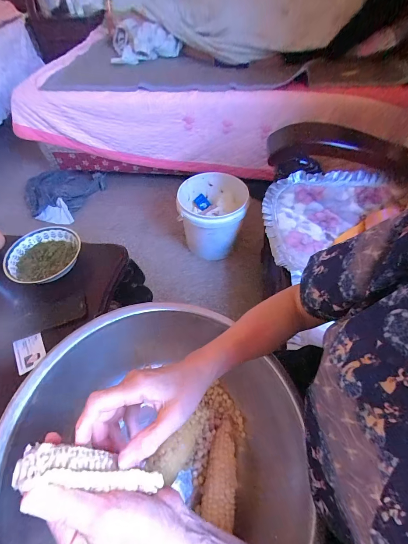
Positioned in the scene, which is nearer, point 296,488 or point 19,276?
point 296,488

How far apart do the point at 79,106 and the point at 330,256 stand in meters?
1.438

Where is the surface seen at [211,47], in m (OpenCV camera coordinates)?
(0.041, -1.279, 1.460)

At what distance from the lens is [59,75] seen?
1.425 m

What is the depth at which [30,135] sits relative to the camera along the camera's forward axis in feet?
4.587

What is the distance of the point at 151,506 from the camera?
0.216 meters

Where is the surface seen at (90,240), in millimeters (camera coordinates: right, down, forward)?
(-571, -158, 1293)

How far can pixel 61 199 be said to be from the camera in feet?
4.577

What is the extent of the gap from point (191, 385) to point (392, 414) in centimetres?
18.1

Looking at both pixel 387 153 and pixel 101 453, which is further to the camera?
pixel 387 153

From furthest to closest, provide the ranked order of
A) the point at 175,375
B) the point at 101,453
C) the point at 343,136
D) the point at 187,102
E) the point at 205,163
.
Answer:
the point at 205,163
the point at 187,102
the point at 343,136
the point at 175,375
the point at 101,453

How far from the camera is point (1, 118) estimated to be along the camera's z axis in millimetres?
1846

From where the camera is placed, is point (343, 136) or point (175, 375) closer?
point (175, 375)

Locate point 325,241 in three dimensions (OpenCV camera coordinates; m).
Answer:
(0.389, -0.097, 0.828)

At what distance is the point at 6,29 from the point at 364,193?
8.429ft

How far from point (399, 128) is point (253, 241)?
2.680 ft

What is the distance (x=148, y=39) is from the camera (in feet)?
4.659

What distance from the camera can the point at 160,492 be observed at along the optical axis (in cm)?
24.0

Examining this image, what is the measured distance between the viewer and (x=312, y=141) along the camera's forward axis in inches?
31.12

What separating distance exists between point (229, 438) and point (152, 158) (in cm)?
141.0

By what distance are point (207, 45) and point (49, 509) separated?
1930 millimetres

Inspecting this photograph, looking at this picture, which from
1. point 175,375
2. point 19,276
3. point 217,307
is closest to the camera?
point 175,375

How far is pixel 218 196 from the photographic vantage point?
1207 millimetres
